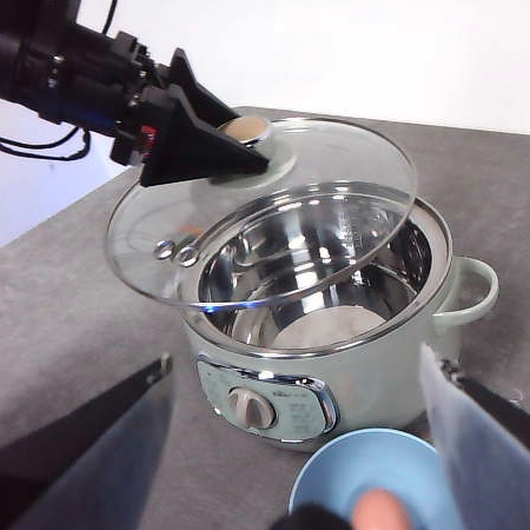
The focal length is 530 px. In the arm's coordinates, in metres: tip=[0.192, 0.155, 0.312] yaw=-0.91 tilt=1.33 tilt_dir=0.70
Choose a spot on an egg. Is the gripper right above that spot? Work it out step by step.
Egg: at (383, 519)
Spot straight below the gripper: below the picture
Error right in the picture ≈ 0.020 m
Error up in the picture ≈ 0.102 m
Picture right, in the arm's axes = (cos(yaw), sin(yaw)) = (cos(-0.91), sin(-0.91)) = (0.614, -0.790)
Picture up, in the arm's axes = (-sin(yaw), cos(yaw)) = (0.790, 0.614)
Move = error right × picture right + error up × picture up = 0.020 × (0.614, -0.790) + 0.102 × (0.790, 0.614) = (0.093, 0.047) m
Goal = tip + move = (0.192, 0.155) + (0.093, 0.047) = (0.285, 0.202) m
Distance to move = √(0.093² + 0.047²) = 0.104 m
Lined up (within 0.02 m)? 0.104 ≥ 0.02, so no
